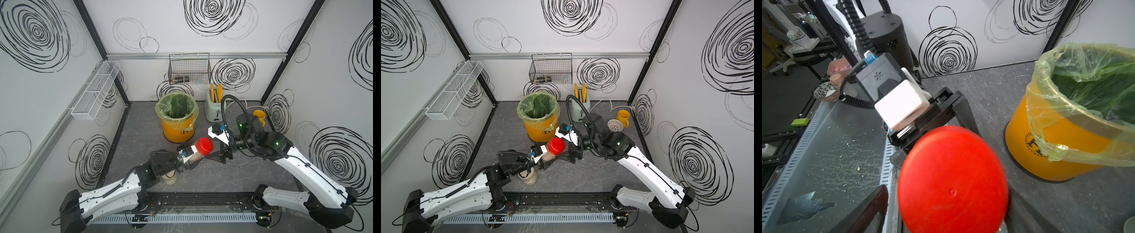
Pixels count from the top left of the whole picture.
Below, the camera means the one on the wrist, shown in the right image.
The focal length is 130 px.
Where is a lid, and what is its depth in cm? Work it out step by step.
Position in the image: (953, 179)
Edges: (899, 179), (1006, 179)
Span in pixels = 1006 - 899 = 107 px
Physical span ≈ 6.1 cm
Depth = focal length * physical span / span in pixels = 130 * 6.1 / 107 = 7.4 cm
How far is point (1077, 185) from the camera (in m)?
0.37
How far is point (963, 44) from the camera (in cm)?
65.8
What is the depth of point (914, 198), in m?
0.07
